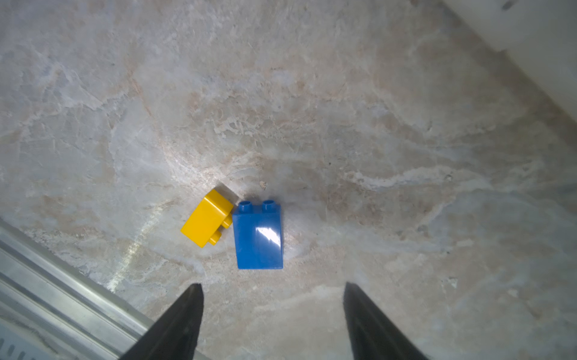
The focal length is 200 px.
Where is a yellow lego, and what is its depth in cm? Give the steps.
Pixel: (206, 222)
Edge pixels: (193, 241), (226, 199)
Apparent size = sqrt((226 - 193)**2 + (241 - 199)**2) = 53 px
Physical size ~ 3.4 cm
Depth = focal length * physical size / apparent size = 200 * 3.4 / 53 = 12.8 cm
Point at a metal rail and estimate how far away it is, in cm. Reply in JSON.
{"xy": [62, 299], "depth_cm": 17.8}
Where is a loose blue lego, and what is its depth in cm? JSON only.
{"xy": [259, 239], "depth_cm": 13.3}
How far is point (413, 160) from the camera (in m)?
0.13
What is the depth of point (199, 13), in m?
0.12
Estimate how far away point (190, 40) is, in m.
0.12
